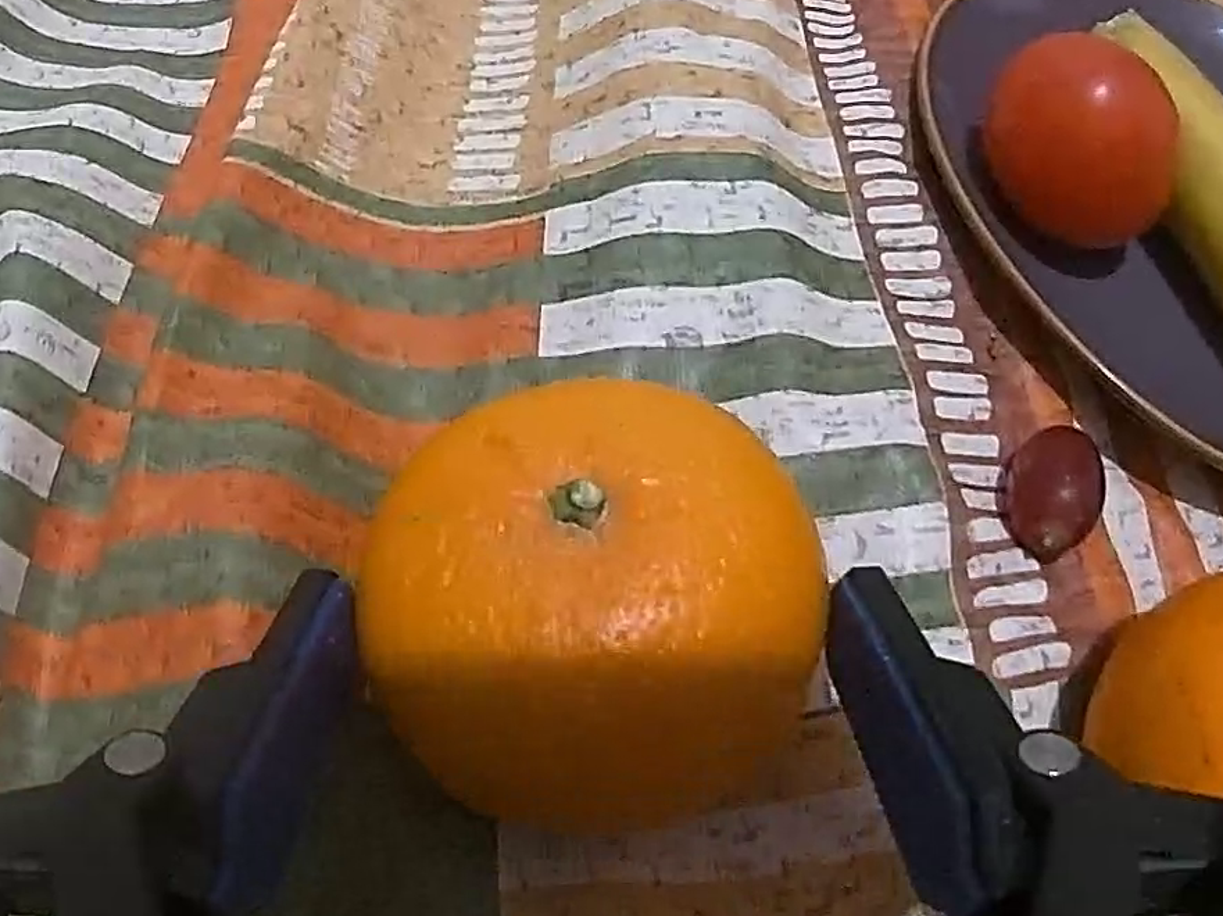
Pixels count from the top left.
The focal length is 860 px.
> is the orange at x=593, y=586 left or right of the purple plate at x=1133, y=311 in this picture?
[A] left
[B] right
A
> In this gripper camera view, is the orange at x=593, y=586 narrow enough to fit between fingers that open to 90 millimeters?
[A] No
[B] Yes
B
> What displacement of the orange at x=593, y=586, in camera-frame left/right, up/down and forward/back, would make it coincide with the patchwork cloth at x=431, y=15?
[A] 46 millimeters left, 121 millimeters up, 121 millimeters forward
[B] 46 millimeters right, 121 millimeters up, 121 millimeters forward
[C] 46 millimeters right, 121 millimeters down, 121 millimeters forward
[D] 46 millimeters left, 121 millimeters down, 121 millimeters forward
A
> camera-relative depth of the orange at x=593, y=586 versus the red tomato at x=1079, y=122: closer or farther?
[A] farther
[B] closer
B
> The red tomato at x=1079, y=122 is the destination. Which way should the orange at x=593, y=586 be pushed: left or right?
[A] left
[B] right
B
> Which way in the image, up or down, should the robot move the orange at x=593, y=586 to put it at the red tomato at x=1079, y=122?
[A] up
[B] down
A
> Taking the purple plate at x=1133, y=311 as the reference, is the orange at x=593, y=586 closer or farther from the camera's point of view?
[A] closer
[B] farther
A
